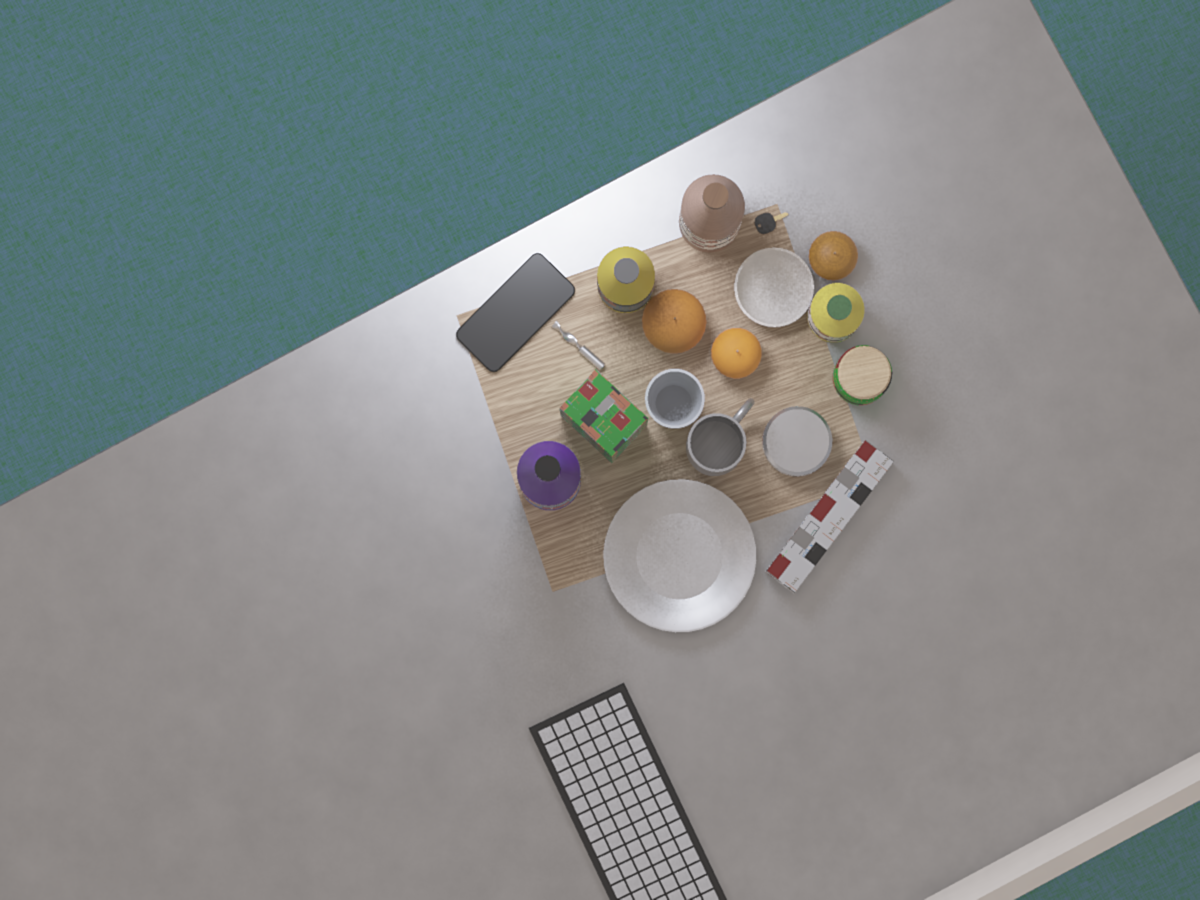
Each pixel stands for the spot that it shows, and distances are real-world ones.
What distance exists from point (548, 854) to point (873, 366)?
719mm

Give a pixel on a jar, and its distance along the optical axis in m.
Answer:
[862, 375], 5.388 m

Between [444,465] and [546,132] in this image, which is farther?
[546,132]

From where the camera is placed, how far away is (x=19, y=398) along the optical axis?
20.575 ft

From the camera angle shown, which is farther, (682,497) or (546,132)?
(546,132)

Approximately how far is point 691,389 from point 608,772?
18.89 inches

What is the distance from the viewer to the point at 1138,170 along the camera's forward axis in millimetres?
6288

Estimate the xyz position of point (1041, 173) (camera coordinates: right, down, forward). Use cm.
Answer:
(54.6, -34.2, 549.8)

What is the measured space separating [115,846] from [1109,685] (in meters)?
1.236

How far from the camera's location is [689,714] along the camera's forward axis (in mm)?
5463

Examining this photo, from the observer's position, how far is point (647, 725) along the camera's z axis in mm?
5462

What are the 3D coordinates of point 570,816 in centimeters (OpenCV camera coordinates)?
(-3.6, 44.9, 544.4)

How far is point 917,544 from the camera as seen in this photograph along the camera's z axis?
5.474m

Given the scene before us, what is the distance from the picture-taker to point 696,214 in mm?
5277

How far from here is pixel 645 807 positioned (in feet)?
17.848

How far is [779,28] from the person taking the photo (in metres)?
6.299

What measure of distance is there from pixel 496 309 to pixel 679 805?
0.649 metres
